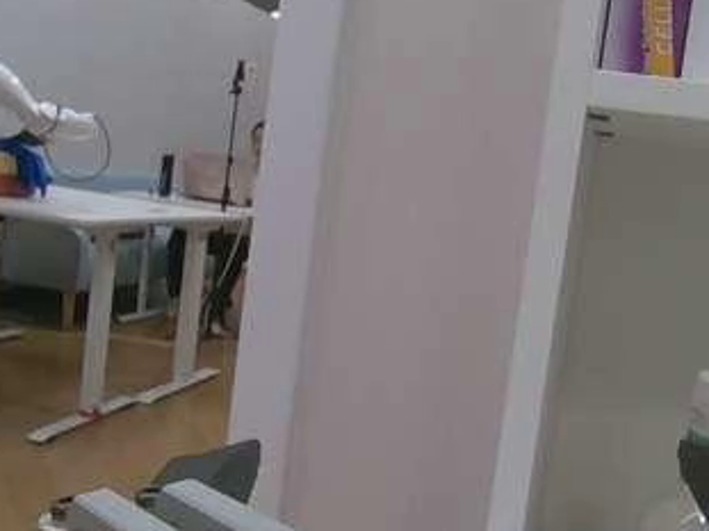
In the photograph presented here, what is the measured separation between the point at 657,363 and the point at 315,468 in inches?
11.41

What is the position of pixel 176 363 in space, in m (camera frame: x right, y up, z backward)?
(-0.705, -0.389, -3.643)

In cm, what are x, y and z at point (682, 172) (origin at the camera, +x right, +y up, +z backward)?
(23.7, 6.8, -62.9)

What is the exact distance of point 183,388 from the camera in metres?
3.631

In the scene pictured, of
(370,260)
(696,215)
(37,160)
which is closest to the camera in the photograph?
(696,215)

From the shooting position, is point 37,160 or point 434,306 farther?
point 37,160

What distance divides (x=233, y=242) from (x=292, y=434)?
3.776 meters

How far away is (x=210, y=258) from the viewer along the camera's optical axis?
14.703ft

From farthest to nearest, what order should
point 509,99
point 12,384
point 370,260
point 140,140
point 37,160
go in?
point 140,140, point 12,384, point 37,160, point 370,260, point 509,99

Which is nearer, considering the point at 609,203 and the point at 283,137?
the point at 609,203

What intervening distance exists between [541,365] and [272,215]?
0.346 m

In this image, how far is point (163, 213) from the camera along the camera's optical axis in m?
3.407

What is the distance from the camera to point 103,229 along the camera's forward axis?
9.844 feet

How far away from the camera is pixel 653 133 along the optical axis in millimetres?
528

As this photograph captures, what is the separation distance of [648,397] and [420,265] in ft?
0.657

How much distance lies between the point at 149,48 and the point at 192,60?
463mm

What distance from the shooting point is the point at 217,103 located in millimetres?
6234

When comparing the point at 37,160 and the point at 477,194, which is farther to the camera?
the point at 37,160

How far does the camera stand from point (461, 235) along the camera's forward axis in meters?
0.692

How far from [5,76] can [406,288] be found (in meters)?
2.369

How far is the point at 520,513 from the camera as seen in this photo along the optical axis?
441mm

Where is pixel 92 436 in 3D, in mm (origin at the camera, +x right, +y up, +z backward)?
(-854, -558, -3007)

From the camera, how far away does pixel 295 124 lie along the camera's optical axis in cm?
71.6
